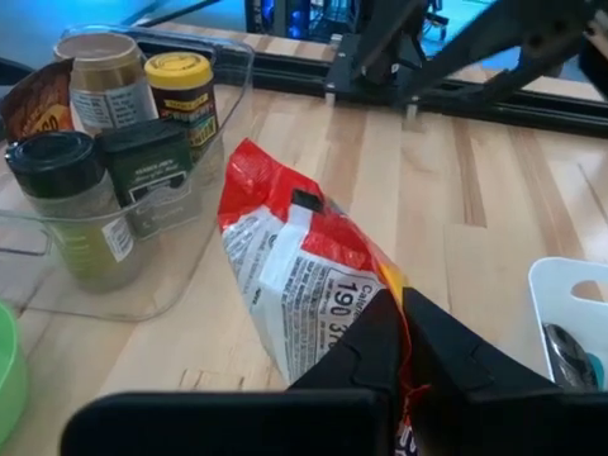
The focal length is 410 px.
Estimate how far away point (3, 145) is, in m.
0.405
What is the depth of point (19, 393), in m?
0.221
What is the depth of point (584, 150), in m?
0.531
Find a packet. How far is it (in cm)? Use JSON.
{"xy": [312, 270], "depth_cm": 12.2}
